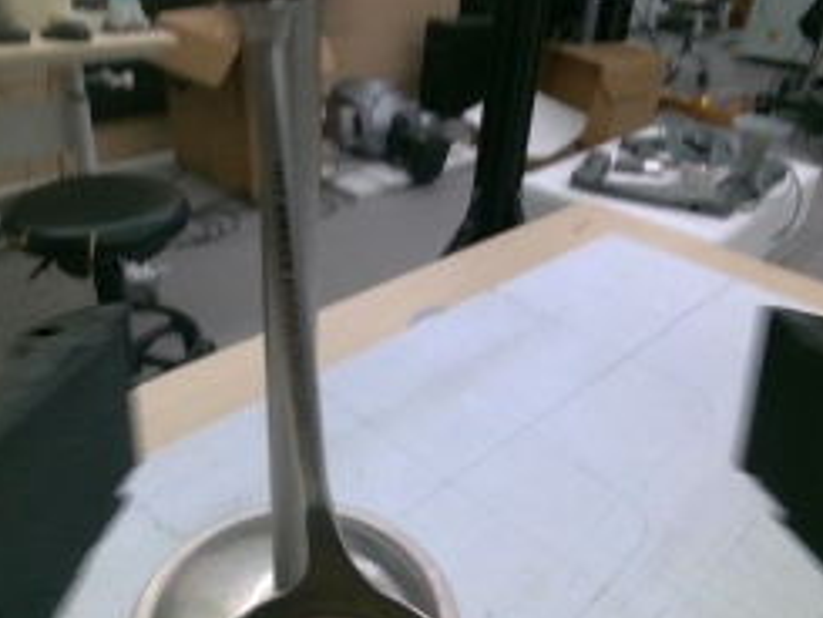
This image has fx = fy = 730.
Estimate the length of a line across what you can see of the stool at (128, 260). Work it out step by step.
Physical span ≈ 23.4 cm
Edge pixels: (96, 290), (187, 206)
Apparent span = sqrt((187 - 96)^2 + (290 - 206)^2) = 124 px
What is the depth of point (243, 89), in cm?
229.2
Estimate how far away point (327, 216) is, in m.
2.458
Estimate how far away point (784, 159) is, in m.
2.430
